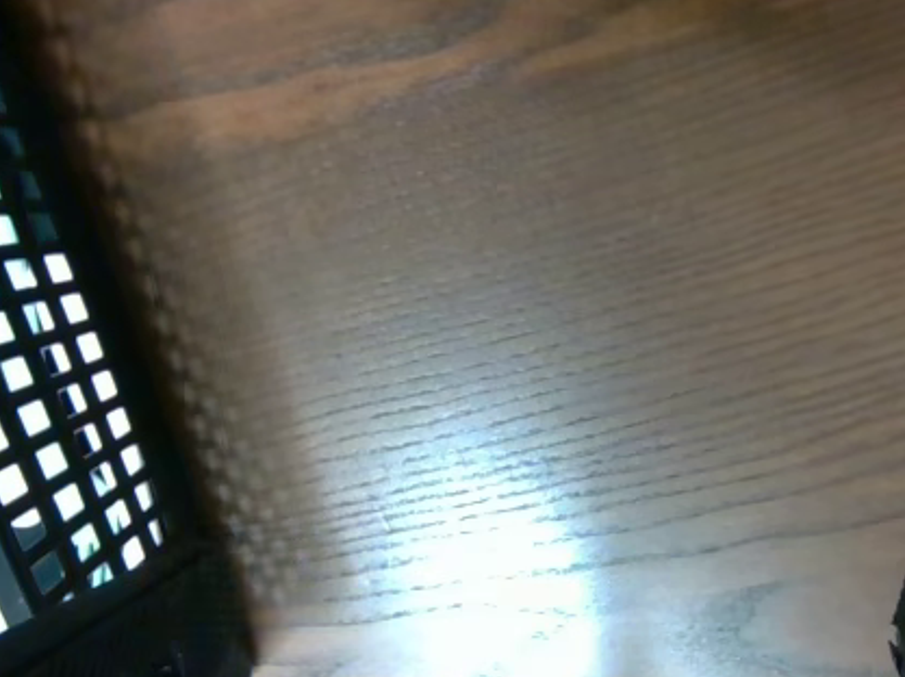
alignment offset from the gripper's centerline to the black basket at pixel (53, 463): Left by 13 cm, then down by 3 cm
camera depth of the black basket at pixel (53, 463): 18 cm
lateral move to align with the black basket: Left by 13 cm
